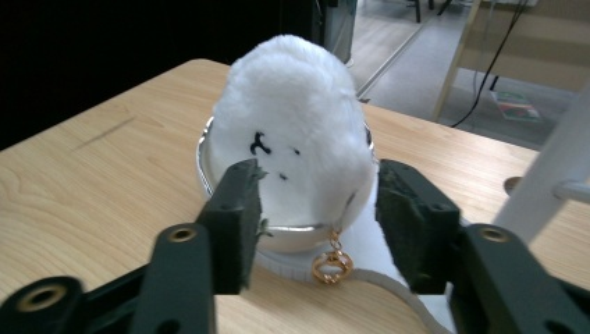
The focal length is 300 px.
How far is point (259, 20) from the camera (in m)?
1.31
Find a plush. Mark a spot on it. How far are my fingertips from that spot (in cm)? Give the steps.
Where the fingertips would meet: at (318, 184), depth ≈ 11.2 cm
Plush: at (290, 117), depth ≈ 19.3 cm
Ahead = object depth − fingertip depth = 19.3 − 11.2 = 8.1 cm
Right of the fingertips ≈ -1.1 cm
Down from the fingertips ≈ -3.8 cm
Straight-line distance = √(ahead² + right² + down²) = √(8.1² + (-1.1)² + (-3.8)²) = 9.0 cm
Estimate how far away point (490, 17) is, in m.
1.14
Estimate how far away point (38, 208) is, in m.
0.30
